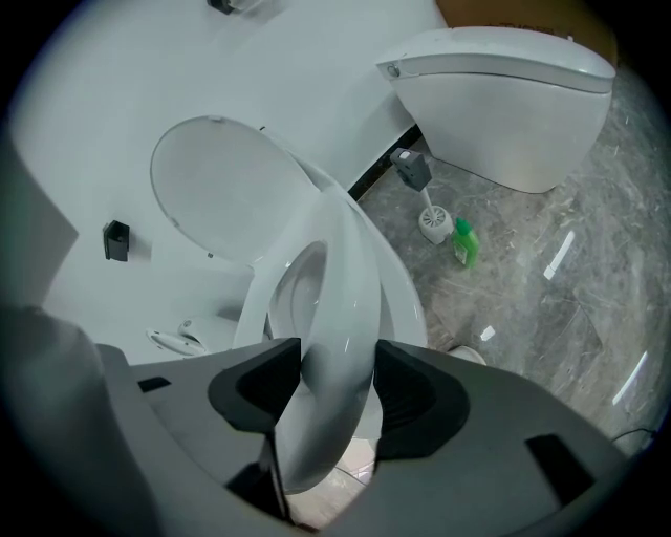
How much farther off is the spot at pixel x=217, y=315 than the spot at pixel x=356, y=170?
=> roughly 35.0 centimetres
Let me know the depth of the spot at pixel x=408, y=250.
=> roughly 59.4 centimetres
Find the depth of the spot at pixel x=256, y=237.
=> roughly 40.3 centimetres
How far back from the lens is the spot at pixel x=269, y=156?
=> roughly 29.5 centimetres
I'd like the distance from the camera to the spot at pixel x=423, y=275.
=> roughly 53.2 centimetres
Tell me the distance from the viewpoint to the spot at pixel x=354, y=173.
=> roughly 73.1 centimetres
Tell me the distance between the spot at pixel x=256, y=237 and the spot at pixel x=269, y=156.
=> roughly 20.9 centimetres
